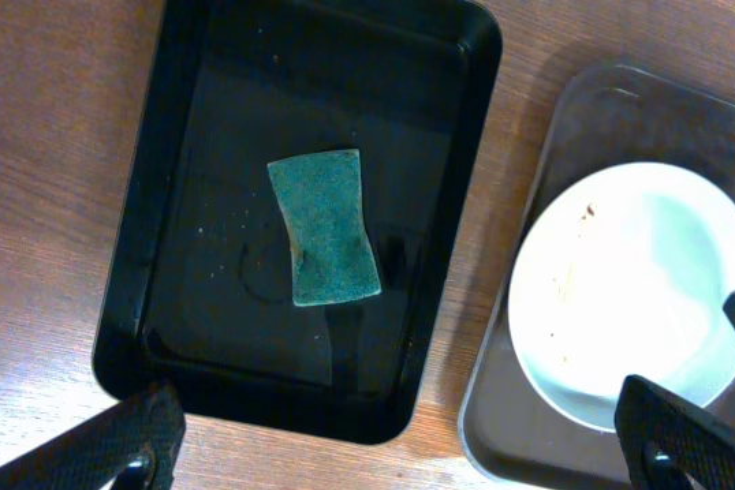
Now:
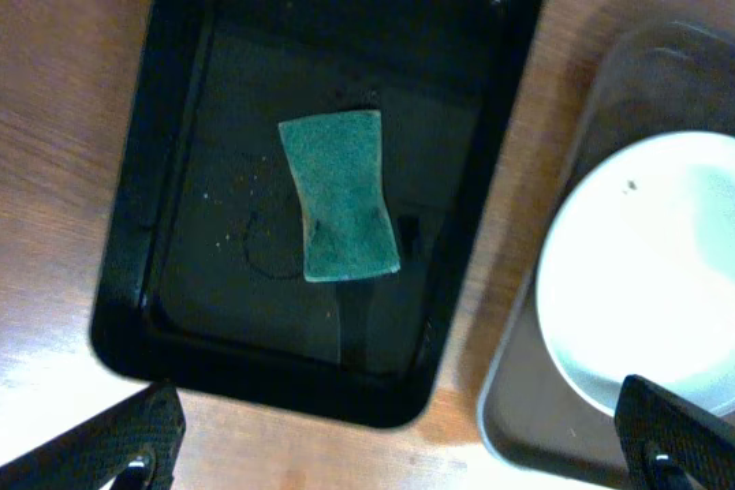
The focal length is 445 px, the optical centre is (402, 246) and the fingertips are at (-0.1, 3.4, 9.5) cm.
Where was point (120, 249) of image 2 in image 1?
[122, 281]
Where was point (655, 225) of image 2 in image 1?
[615, 248]
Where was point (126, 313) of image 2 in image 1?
[126, 341]
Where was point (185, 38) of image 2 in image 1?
[183, 88]
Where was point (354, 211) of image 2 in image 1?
[338, 241]
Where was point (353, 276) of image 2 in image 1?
[338, 300]
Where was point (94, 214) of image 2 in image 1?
[97, 250]
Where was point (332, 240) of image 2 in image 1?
[318, 268]
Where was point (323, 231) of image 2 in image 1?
[309, 260]
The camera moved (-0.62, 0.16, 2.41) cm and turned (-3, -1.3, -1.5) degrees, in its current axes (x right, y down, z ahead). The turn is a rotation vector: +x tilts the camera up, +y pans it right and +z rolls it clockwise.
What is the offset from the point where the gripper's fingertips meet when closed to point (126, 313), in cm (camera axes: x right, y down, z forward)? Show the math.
Match in image 1: (126, 341)
Lens distortion: small
Without the rotation = (126, 341) rotated by (3, 1.3, 1.5) degrees = (140, 309)
Parallax in x = 140 - 126 = 14 px
Pixels from centre = 140 - 402 = -262 px
Depth = (focal length * move right - pixels from centre * move ahead) / parallax = (445 * (-0.62) - (-262) * 2.41) / 14 = (-275.9 - (-631.42)) / 14 = 355.52 / 14 = 25.4 cm
Right of the camera: about -15.9 cm
Down from the camera: about 3.9 cm
From the fingertips = (right, down, depth) - fingertips = (-15.9, 3.9, 25.4) - (-0.1, 3.4, 9.5) = (-15.8, 0.5, 15.9) cm
If I closed now, would that point be between the fingertips? no
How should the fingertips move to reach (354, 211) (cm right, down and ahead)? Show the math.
Match in image 1: (338, 241)
Lens distortion: small
Without the rotation = (338, 241) rotated by (3, 1.3, 1.5) degrees = (349, 216)
Parallax in x = 349 - 354 = -5 px, too small to triangulate
Depth by eye: about 24.6 cm
Right of the camera = (x - centre x) * depth / focal length = (354 - 402) * 24.6 / 445 = -2.7 cm
Down from the camera = (y - centre y) * depth / focal length = (211 - 246) * 24.6 / 445 = -1.9 cm
From the fingertips = (right, down, depth) - fingertips = (-2.7, -1.9, 24.6) - (-0.1, 3.4, 9.5) = (-2.6, -5.3, 15.1) cm
If I closed now, would that point be between the fingertips? no
